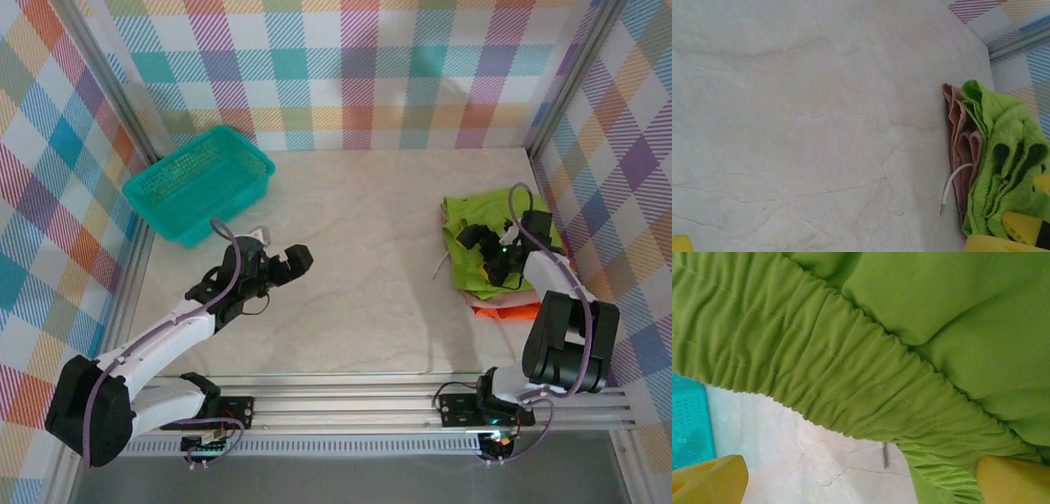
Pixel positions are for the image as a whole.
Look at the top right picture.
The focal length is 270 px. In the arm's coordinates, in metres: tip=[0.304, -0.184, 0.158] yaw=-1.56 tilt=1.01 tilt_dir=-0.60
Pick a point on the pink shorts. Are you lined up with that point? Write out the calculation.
Pink shorts: pixel (957, 147)
Where the gripper would land, going straight down: (698, 242)
Offset right in the picture ≈ 0.387 m
Offset up in the picture ≈ 0.143 m
Picture right, in the arm's axes = (cos(yaw), sin(yaw)) = (cos(-1.56), sin(-1.56)) = (0.011, -1.000)
Picture up, in the arm's axes = (-sin(yaw), cos(yaw)) = (1.000, 0.011)
Move = offset right × picture right + offset up × picture up = 0.387 × (0.011, -1.000) + 0.143 × (1.000, 0.011) = (0.147, -0.385) m
Goal = tip + move = (0.304, -0.184) + (0.147, -0.385) = (0.451, -0.569) m
Distance to move = √(0.147² + (-0.385)²) = 0.412 m
Lined up (within 0.02 m)? 0.412 ≥ 0.02, so no
